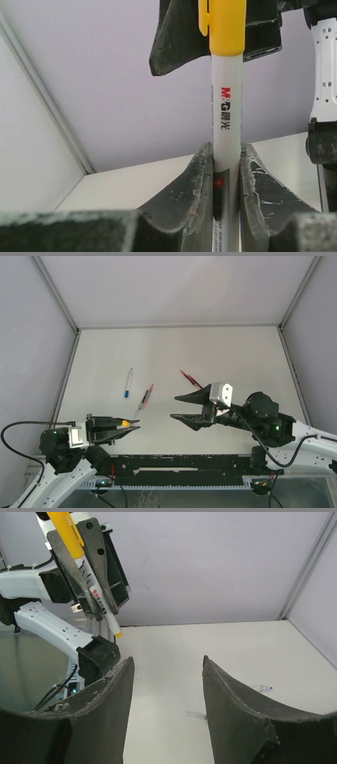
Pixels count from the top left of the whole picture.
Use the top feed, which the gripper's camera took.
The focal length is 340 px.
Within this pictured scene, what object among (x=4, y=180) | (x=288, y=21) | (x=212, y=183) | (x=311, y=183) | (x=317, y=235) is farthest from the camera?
(x=4, y=180)

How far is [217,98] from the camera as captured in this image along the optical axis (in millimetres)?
109

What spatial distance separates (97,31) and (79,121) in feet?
0.996

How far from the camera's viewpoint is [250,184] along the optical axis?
95mm

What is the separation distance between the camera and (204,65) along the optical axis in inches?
35.30

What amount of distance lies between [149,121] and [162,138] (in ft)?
0.208

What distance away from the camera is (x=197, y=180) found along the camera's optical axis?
0.100 meters

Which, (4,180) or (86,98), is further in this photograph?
(86,98)

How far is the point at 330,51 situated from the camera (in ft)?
1.750

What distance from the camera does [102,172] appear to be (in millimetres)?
1109

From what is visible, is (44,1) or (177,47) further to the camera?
(44,1)

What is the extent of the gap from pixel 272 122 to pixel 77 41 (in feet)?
1.897

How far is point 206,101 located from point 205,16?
850 mm

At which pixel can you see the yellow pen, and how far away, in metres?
[226,102], 0.108 metres

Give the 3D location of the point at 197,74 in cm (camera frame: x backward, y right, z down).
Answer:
(-91.5, 8.2, -13.9)

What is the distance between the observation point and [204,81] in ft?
3.016

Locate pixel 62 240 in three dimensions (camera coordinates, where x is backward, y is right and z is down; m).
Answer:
(-0.035, -0.010, 0.011)

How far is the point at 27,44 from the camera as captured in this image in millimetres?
1034
